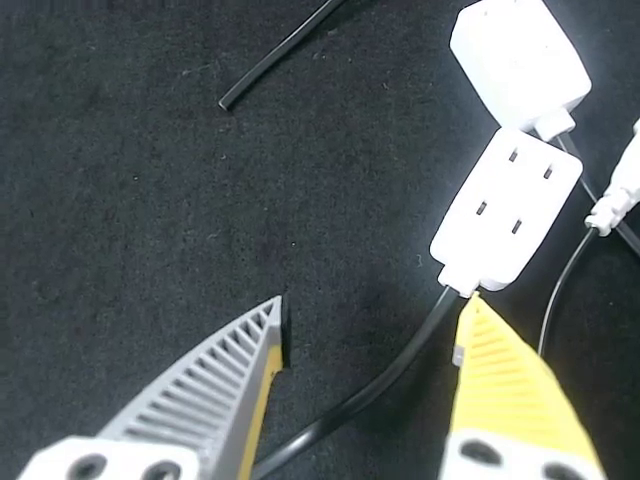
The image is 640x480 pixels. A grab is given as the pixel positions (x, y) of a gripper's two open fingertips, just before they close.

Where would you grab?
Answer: [[410, 212], [548, 291]]

